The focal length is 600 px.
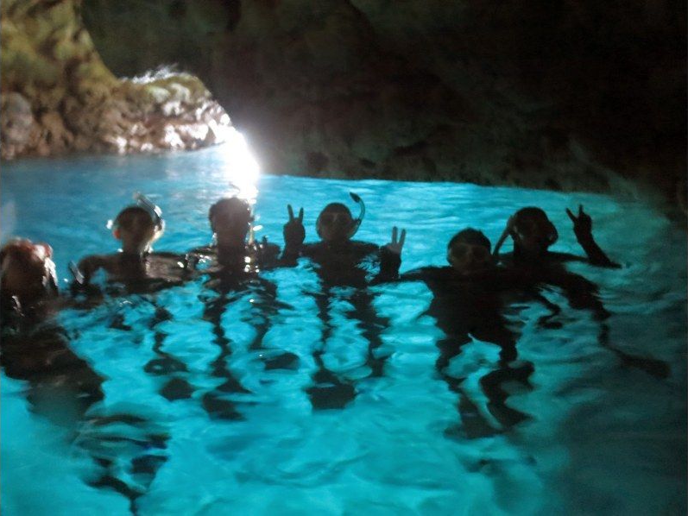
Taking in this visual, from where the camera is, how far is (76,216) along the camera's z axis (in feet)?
28.4

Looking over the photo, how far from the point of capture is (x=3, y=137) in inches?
540

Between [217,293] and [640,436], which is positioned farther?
[217,293]

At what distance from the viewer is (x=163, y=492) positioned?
2.75 metres

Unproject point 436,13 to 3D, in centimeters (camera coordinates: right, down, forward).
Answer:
(58, -153, 374)

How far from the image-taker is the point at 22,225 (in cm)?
809

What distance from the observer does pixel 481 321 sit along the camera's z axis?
4.33m

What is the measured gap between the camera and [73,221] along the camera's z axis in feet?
27.5

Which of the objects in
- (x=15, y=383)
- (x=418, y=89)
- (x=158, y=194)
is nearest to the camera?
(x=15, y=383)

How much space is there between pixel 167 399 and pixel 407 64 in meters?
2.90

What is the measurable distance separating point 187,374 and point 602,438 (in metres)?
2.42

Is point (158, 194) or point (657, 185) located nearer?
point (657, 185)

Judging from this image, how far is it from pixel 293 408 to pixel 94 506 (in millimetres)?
1124

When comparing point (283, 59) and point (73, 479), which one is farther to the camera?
point (283, 59)

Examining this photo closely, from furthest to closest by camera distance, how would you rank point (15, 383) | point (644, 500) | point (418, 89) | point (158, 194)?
point (158, 194) > point (418, 89) > point (15, 383) > point (644, 500)

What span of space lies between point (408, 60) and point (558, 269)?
196 centimetres

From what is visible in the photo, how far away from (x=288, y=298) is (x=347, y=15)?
7.45ft

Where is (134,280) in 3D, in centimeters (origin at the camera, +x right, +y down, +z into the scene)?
(-171, 19, 489)

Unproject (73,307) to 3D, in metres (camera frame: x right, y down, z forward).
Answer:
(-2.08, 0.38, 4.60)

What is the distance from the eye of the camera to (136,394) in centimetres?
356

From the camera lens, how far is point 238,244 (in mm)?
5327

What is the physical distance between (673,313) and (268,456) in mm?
3173

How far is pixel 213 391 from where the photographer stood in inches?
141
